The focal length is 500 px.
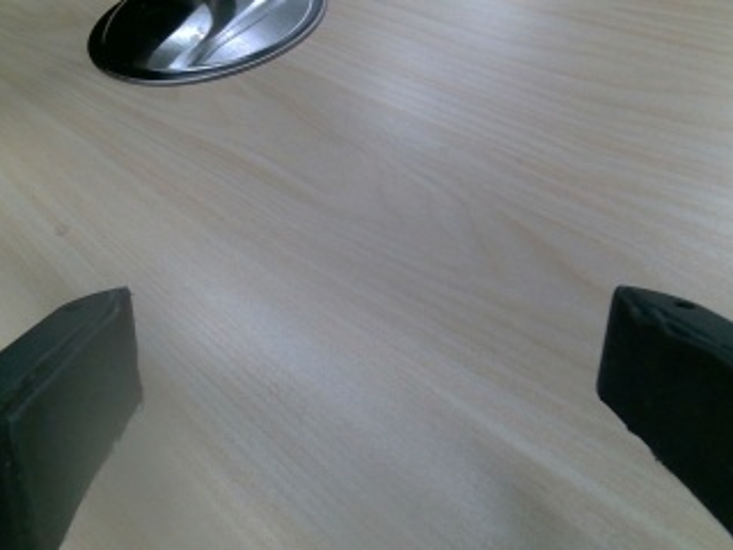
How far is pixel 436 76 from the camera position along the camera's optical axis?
23.7cm

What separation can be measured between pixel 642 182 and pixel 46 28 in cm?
35.0

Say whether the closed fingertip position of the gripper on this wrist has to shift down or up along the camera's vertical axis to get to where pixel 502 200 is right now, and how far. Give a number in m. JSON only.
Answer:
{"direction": "up", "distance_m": 0.036}

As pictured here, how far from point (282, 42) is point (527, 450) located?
0.230 metres

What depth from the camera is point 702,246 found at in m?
0.169

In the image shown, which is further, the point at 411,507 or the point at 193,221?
the point at 193,221

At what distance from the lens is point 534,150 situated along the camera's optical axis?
0.202 m

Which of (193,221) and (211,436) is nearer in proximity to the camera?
(211,436)

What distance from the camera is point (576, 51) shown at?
0.242m

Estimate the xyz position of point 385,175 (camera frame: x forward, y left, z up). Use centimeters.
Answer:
(19.8, -0.7, 3.9)

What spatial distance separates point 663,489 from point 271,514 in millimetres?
96

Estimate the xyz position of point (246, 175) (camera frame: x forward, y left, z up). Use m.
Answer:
(0.204, 0.050, 0.041)

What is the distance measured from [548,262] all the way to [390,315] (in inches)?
2.18

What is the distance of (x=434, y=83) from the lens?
234mm

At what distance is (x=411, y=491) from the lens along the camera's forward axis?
12.7 centimetres

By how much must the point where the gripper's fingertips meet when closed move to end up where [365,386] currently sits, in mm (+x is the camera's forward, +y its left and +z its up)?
(33, -1, -24)

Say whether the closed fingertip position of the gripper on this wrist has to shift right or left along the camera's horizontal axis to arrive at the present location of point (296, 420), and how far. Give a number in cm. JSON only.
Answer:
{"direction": "left", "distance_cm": 1.9}

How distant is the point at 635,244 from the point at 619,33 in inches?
5.33

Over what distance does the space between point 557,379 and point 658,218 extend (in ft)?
0.244

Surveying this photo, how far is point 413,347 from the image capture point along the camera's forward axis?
15.2 cm

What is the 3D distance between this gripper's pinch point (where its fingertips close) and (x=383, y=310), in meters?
0.048

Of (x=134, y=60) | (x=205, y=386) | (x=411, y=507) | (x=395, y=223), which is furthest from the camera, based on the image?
(x=134, y=60)

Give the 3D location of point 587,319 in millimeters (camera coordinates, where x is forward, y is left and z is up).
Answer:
(155, -66, -13)

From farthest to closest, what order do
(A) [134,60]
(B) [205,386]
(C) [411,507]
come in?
(A) [134,60] > (B) [205,386] > (C) [411,507]

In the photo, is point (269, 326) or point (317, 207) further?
point (317, 207)

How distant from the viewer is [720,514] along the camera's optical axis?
0.260ft

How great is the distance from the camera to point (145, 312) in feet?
0.540
